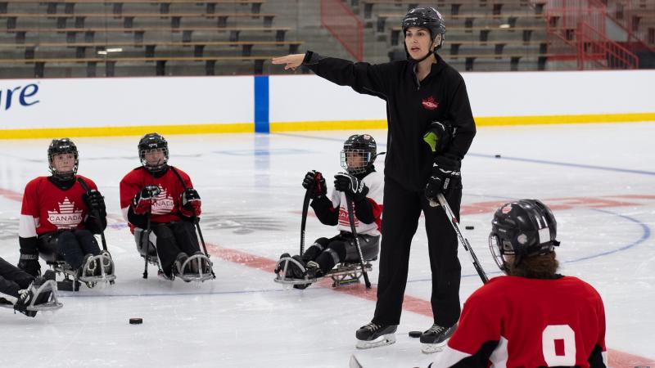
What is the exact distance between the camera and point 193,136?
28285 millimetres

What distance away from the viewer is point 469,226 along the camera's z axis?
42.2 feet

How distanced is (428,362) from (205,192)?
9869 millimetres

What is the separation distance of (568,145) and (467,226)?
12.2 metres

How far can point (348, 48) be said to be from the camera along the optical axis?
35.1 m

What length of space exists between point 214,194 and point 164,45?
55.8ft

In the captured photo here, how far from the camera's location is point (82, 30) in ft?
105

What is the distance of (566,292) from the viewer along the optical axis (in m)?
3.88

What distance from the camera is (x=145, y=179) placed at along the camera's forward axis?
9.79 m

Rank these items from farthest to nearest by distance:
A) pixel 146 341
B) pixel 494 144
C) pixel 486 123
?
pixel 486 123
pixel 494 144
pixel 146 341

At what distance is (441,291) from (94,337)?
1520 millimetres

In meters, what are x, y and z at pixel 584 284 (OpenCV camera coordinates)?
(0.56, 0.22, 3.98)

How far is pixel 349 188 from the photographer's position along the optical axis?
8.59 metres

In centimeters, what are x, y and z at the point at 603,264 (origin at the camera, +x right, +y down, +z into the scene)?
(158, 46, 1038)

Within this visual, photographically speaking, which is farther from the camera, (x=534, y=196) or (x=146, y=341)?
(x=534, y=196)

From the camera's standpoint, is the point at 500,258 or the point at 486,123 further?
the point at 486,123

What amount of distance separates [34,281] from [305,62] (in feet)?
5.49

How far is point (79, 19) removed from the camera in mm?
32373

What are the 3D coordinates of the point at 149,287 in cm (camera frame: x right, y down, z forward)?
(-93, 54, 951)

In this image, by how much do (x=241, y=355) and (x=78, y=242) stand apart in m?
2.51

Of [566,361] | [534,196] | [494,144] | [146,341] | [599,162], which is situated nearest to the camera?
[566,361]

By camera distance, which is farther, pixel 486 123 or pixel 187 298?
pixel 486 123

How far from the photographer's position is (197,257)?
9.18m
